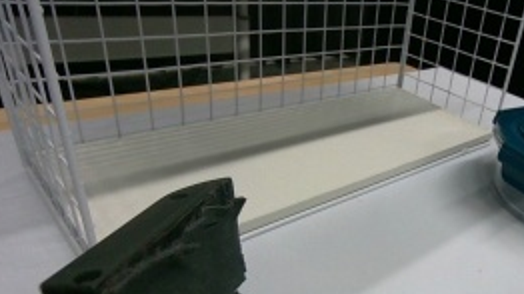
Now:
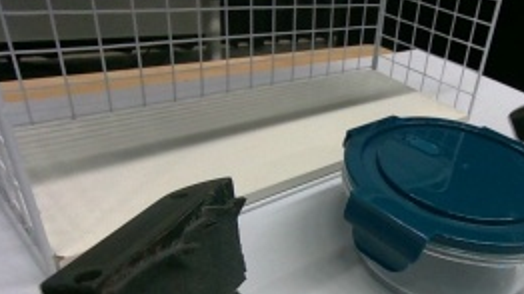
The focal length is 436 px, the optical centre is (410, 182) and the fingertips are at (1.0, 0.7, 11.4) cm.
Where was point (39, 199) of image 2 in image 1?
[92, 213]
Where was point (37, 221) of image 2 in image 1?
[90, 234]
